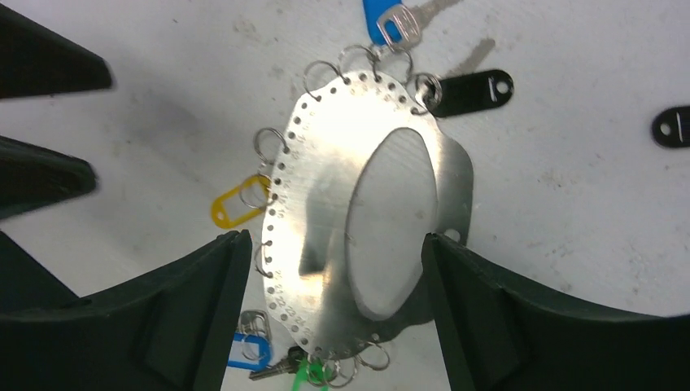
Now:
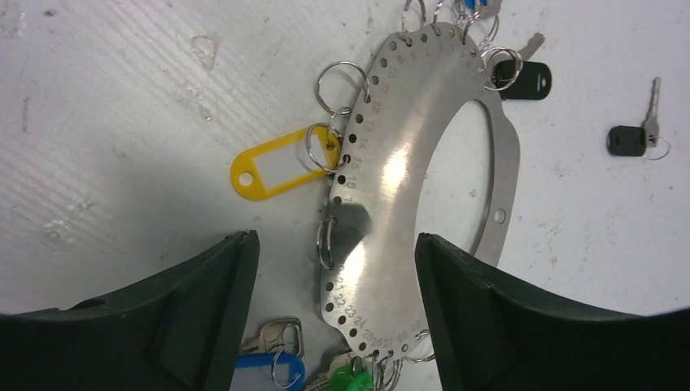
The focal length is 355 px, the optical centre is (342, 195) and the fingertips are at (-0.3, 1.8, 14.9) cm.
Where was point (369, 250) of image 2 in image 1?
[303, 267]
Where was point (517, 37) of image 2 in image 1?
[453, 52]
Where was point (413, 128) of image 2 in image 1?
[332, 165]
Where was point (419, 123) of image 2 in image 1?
[338, 160]
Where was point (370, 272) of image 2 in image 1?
[306, 283]
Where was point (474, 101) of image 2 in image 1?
[402, 128]
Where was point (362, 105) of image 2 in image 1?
[283, 156]
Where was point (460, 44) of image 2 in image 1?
[374, 83]
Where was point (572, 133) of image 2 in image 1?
[570, 133]
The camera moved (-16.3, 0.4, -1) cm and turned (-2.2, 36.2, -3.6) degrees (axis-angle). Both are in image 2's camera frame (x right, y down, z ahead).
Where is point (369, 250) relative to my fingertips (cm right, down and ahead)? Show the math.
Same point in image 1: (303, 267)
Lens distortion: small
With the camera's turn undone = (303, 267) rotated by (2.2, -36.2, 3.6) degrees = (12, 263)
Parallax in x = 12 − 369 = -357 px
Pixels from centre = 12 − 342 = -330 px
Depth = (focal length × move right − pixels from centre × move ahead) ÷ parallax = (355 × (-16.3) − (-330) × (-1)) ÷ (-357) = (-5786.5 − 330) ÷ (-357) = -6116.5 ÷ (-357) = 17.1 cm
Right of the camera = (x − centre x) × depth ÷ focal length = (369 − 342) × 17.1 ÷ 355 = 1.3 cm
Down from the camera = (y − centre y) × depth ÷ focal length = (250 − 195) × 17.1 ÷ 355 = 2.6 cm
Offset = (right, down, depth) − fingertips = (1.3, 2.6, 17.1) − (-0.3, 1.8, 14.9) = (1.6, 0.8, 2.2) cm
Between the fingers? no
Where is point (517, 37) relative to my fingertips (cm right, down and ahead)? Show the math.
Same point in image 1: (453, 52)
Lens distortion: small
With the camera's turn undone = (453, 52) rotated by (2.2, -36.2, 3.6) degrees = (231, 36)
Parallax in x = 231 − 517 = -286 px
Pixels from centre = 231 − 342 = -111 px
Depth = (focal length × move right − pixels from centre × move ahead) ÷ parallax = (355 × (-16.3) − (-111) × (-1)) ÷ (-286) = (-5786.5 − 111) ÷ (-286) = -5897.5 ÷ (-286) = 20.6 cm
Right of the camera ≈ 10.3 cm
Down from the camera ≈ -9.3 cm
Offset = (right, down, depth) − fingertips = (10.3, -9.3, 20.6) − (-0.3, 1.8, 14.9) = (10.6, -11.1, 5.7) cm
Between the fingers? no
